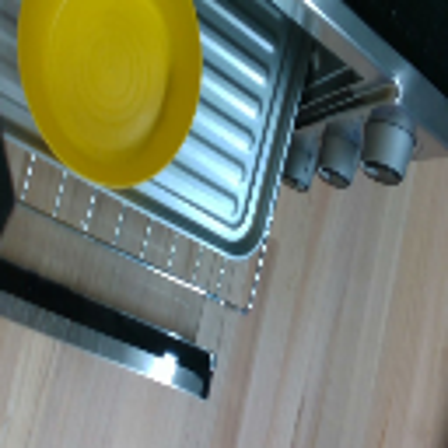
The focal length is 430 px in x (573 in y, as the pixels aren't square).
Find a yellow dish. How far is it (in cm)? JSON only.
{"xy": [106, 89], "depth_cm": 32.3}
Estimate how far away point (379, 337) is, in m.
0.536
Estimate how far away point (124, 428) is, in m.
0.422
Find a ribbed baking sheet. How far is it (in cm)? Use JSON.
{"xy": [236, 148], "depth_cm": 36.4}
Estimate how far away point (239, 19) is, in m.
0.362
